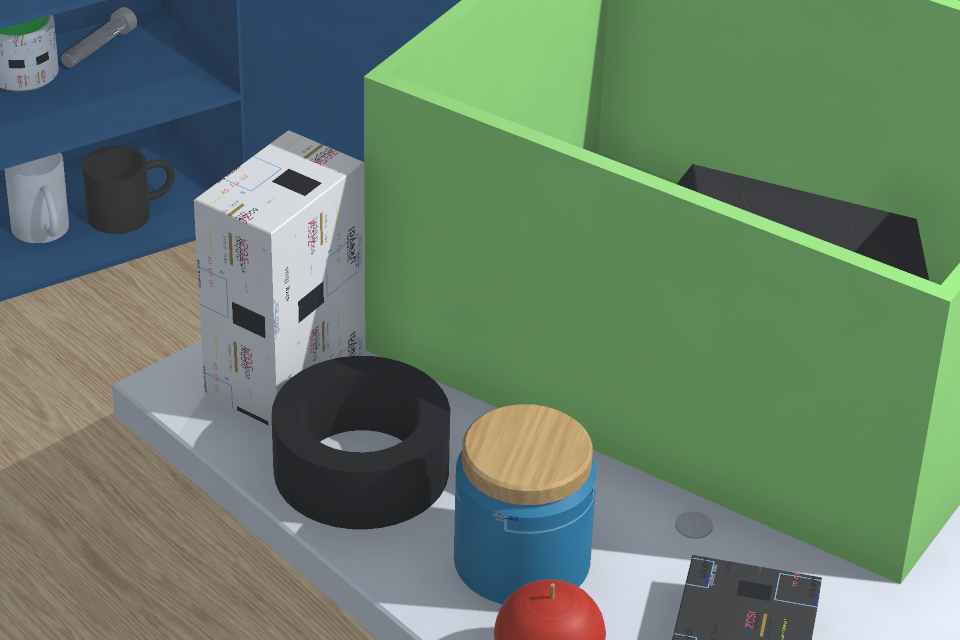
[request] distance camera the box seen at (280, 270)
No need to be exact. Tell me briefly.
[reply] About 1.6 m from the camera.
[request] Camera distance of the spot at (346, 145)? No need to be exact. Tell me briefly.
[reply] Looks like 3.1 m.
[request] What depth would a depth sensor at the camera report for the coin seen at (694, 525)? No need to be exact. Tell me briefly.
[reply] Looks like 1.6 m.
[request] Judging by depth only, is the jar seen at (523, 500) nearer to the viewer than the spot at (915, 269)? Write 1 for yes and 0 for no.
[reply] 1
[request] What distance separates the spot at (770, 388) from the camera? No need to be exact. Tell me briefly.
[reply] I'd estimate 1.5 m.
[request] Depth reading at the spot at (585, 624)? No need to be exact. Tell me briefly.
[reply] About 1.5 m from the camera.
